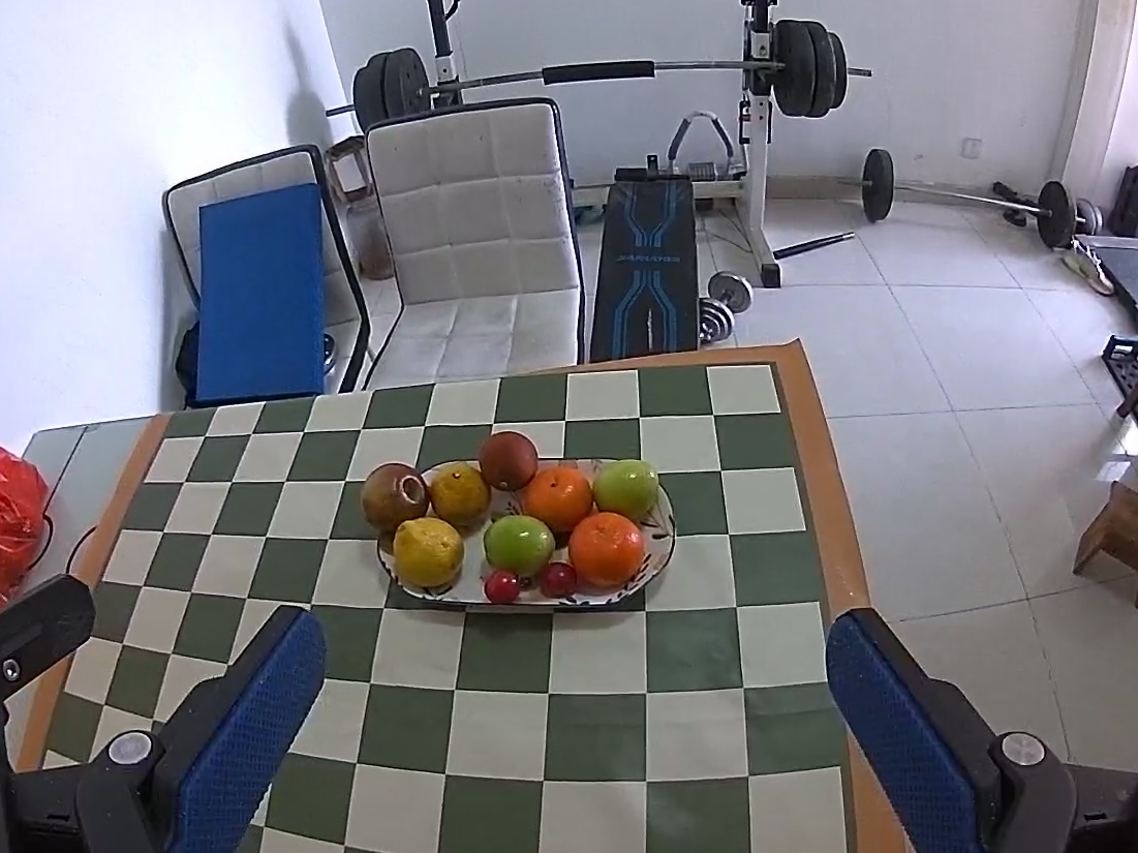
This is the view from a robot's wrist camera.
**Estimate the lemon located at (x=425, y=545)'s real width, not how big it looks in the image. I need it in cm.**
Somewhere near 6.1 cm.

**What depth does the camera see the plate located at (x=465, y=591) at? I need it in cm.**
Somewhere near 54.7 cm.

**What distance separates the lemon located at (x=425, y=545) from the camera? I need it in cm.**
The lemon located at (x=425, y=545) sits about 52.3 cm away.

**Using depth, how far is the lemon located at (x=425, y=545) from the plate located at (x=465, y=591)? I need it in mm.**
Looks like 59 mm.

